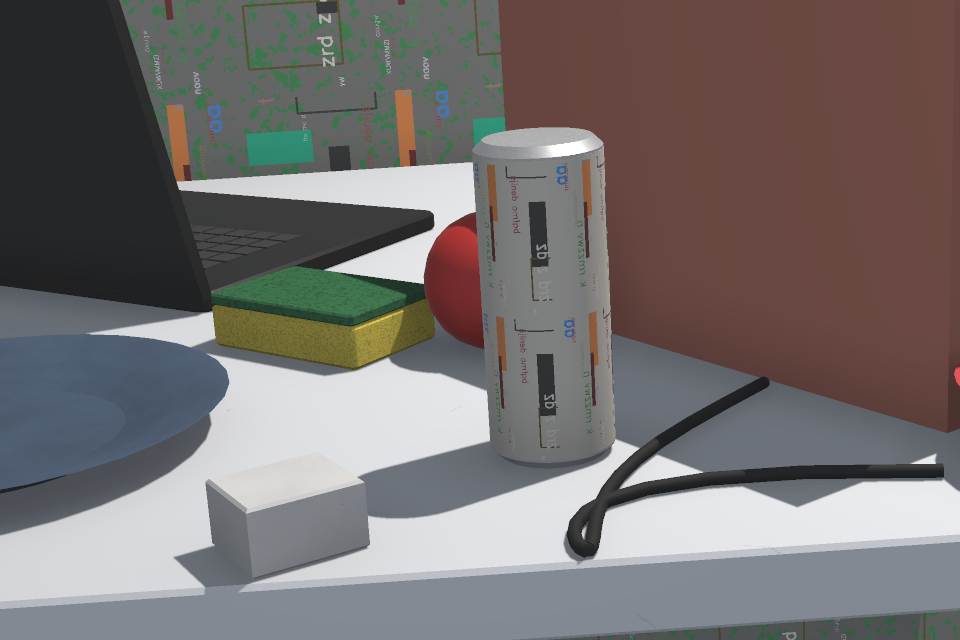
Question: Width of the can at [545, 295] please.
1: 8 centimetres 2: 4 centimetres 3: 5 centimetres 4: 11 centimetres
Answer: 3: 5 centimetres

Question: What's the distance from my viewpoint to the can at [545, 295]?
1: 65 centimetres 2: 42 centimetres 3: 28 centimetres 4: 99 centimetres
Answer: 1: 65 centimetres

Question: how long the can at [545, 295] in real life
1: 7 centimetres 2: 58 centimetres 3: 14 centimetres 4: 28 centimetres
Answer: 3: 14 centimetres

Question: What is the Euclidean distance between the can at [545, 295] and the sponge at [323, 316]?
1: 20 centimetres 2: 41 centimetres 3: 10 centimetres 4: 83 centimetres
Answer: 1: 20 centimetres

